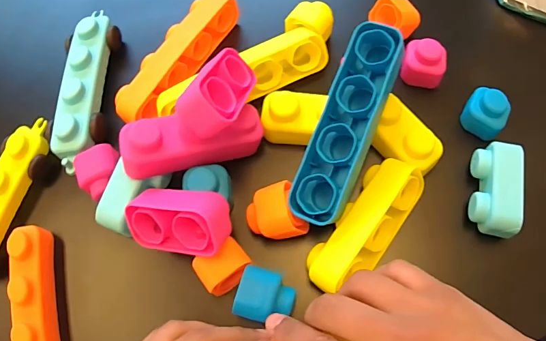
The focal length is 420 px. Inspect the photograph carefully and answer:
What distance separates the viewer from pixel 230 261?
346mm

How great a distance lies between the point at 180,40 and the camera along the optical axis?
42.9 centimetres

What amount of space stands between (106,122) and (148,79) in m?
0.073

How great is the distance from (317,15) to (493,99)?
20.4 cm

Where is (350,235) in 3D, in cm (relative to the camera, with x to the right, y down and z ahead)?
(6.4, 5.4, 34.3)

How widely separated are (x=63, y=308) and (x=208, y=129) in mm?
249

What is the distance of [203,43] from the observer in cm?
44.6

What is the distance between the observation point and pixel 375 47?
37.3cm

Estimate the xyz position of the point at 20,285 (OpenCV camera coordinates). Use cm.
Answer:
(-25.2, 10.7, 34.8)

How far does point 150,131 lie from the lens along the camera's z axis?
1.157 ft

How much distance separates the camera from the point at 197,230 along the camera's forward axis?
32.3cm

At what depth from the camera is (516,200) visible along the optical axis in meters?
0.337

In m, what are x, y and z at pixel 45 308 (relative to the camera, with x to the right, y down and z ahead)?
(-0.230, 0.130, 0.356)

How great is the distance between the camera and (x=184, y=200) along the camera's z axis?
1.083 ft

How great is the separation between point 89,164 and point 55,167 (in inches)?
3.03

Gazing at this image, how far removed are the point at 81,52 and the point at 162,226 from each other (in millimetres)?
246

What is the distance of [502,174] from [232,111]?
250 millimetres

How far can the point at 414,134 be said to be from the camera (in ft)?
1.223
